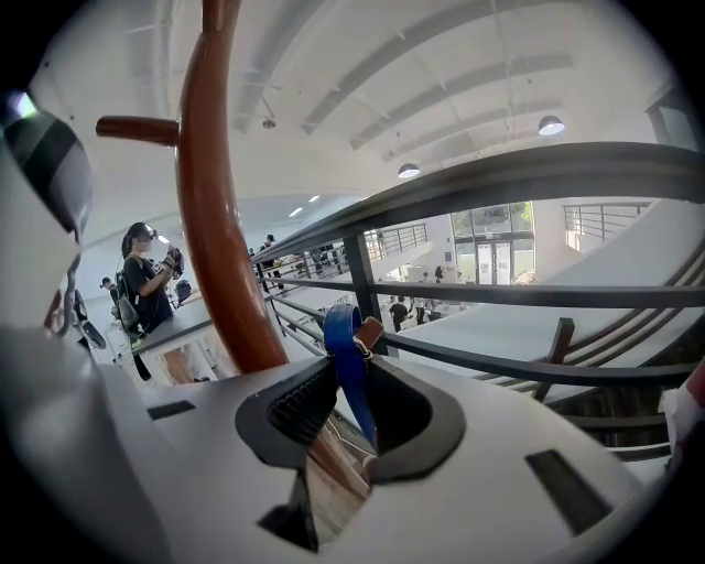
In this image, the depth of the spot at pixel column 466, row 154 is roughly 381 cm.
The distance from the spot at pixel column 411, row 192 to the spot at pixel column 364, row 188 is 472 cm.
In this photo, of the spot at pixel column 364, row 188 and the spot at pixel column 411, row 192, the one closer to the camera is the spot at pixel column 411, row 192.
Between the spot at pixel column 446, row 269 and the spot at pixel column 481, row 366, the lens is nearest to the spot at pixel column 481, row 366.
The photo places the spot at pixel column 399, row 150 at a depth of 407 cm.
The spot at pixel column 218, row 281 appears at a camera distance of 9 cm.
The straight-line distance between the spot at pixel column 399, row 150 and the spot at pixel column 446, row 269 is 452 cm.
